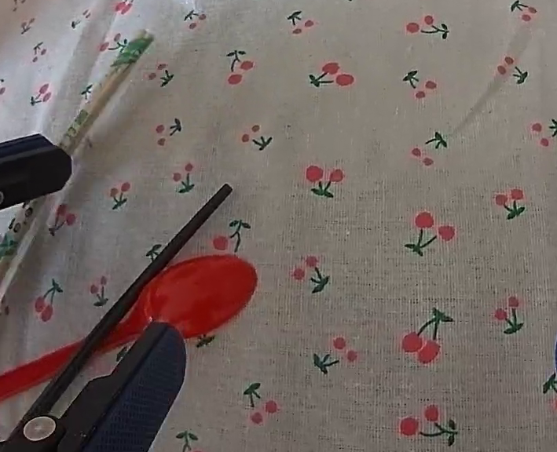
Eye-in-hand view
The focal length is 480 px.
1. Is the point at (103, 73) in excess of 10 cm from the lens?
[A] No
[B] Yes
B
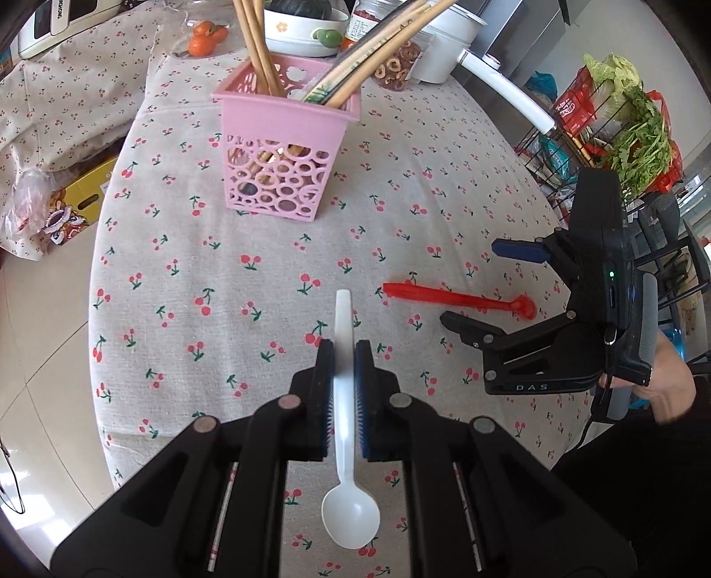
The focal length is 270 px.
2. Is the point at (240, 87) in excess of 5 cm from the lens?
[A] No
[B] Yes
B
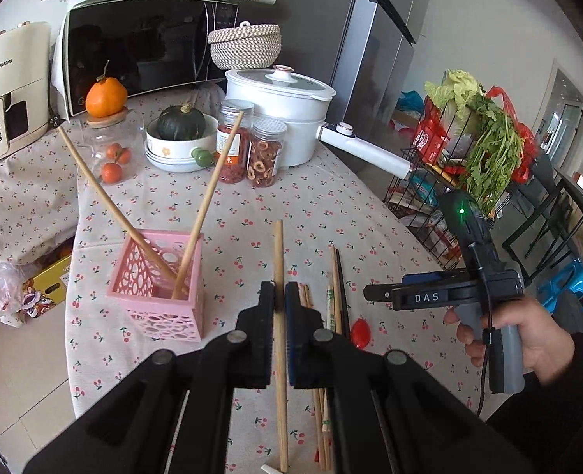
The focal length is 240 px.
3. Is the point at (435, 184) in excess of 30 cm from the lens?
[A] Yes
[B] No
A
